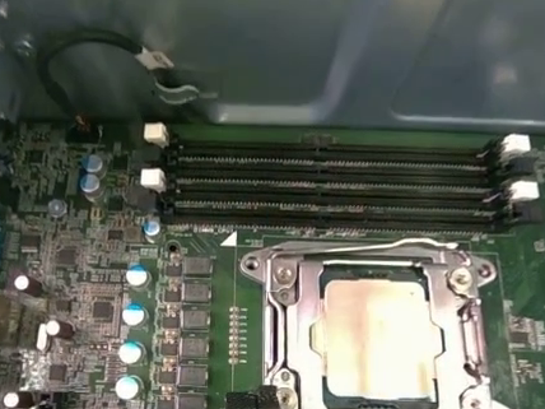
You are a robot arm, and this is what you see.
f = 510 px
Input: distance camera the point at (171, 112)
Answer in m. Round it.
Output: Maybe 0.22 metres.
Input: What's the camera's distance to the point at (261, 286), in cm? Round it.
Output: Depth: 20 centimetres.
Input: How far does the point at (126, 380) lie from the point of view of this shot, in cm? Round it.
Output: It's 18 centimetres away.
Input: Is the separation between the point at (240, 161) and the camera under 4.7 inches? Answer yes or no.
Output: no
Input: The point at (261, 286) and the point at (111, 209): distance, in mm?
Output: approx 70 millimetres
